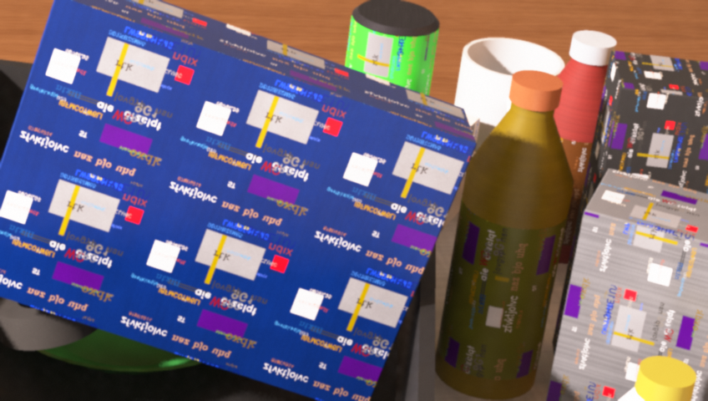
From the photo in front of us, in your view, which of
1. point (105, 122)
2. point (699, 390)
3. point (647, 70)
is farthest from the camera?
point (647, 70)

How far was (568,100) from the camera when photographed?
1.21m

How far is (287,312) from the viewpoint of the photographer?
3.071 ft

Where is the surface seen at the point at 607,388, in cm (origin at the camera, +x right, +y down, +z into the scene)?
(14.2, 10.5, 98.7)

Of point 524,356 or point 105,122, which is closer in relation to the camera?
point 105,122

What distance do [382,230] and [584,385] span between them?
16.0 cm

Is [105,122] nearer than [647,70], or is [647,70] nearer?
[105,122]

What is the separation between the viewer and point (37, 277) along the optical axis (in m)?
0.92

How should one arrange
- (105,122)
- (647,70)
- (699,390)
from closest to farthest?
(105,122) < (699,390) < (647,70)

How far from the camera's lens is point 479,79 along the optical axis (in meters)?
1.30

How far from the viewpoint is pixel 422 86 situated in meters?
1.32

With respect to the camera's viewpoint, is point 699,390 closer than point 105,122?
No

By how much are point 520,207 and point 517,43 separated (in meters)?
0.35

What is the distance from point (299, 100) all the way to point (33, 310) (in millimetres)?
197

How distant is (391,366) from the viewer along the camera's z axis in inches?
43.50

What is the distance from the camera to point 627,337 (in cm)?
97.0

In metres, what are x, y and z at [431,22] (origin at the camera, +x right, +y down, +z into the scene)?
(0.057, -0.131, 1.308)

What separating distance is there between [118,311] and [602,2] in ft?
10.63

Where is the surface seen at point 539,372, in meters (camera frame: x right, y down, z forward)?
(0.118, 0.109, 1.125)

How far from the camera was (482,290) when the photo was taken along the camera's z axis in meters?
1.06

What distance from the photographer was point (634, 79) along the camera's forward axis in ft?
3.37

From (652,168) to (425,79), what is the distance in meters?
0.32

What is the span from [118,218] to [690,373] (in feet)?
1.01
